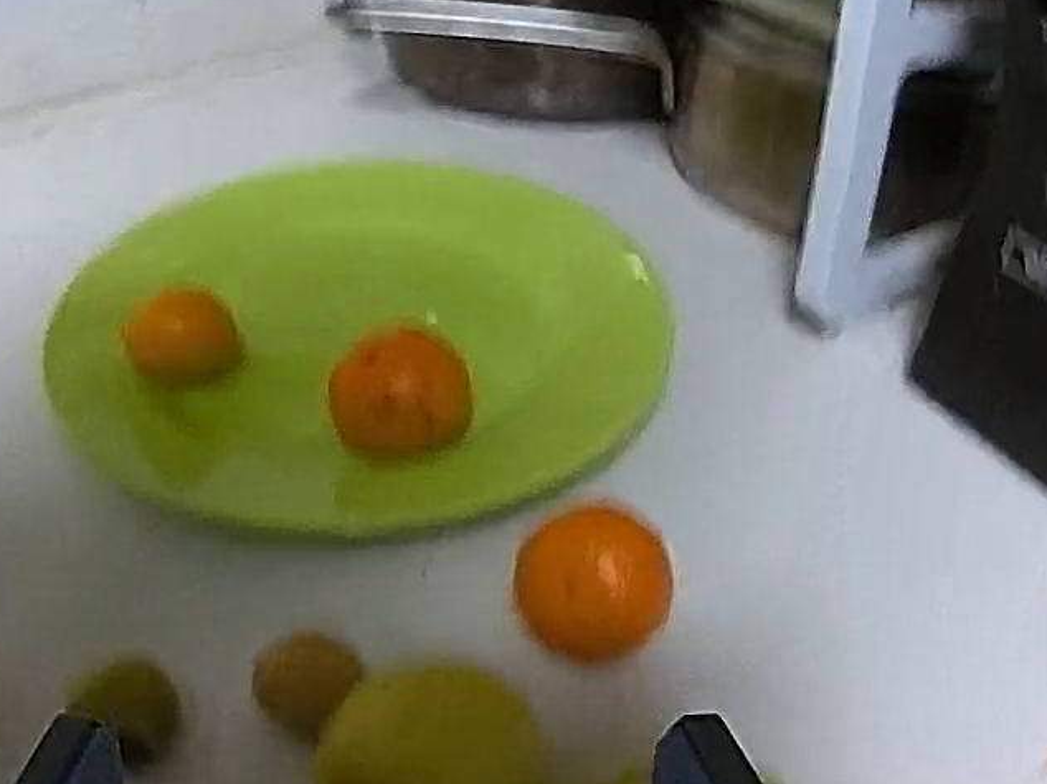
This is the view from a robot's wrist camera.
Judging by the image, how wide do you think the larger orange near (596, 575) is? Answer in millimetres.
39 millimetres
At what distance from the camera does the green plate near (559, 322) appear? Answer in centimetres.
36.2 centimetres
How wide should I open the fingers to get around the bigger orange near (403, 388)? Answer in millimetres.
42 millimetres
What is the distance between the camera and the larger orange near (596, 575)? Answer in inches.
9.5 inches
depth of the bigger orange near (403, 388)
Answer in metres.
0.294 metres
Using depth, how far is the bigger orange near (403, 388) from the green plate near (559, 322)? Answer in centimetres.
9.3 centimetres
